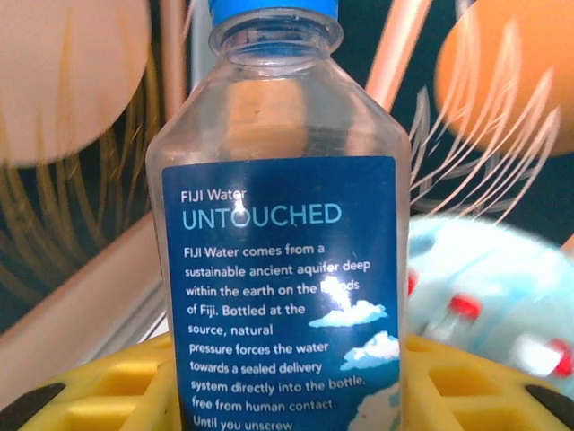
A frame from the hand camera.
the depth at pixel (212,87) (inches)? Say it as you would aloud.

three inches

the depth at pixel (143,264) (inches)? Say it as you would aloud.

twenty-four inches

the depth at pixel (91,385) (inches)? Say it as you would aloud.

three inches

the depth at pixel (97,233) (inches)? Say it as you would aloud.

eighteen inches

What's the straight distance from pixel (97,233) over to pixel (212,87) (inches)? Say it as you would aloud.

eighteen inches

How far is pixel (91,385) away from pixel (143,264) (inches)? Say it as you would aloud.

twenty-three inches

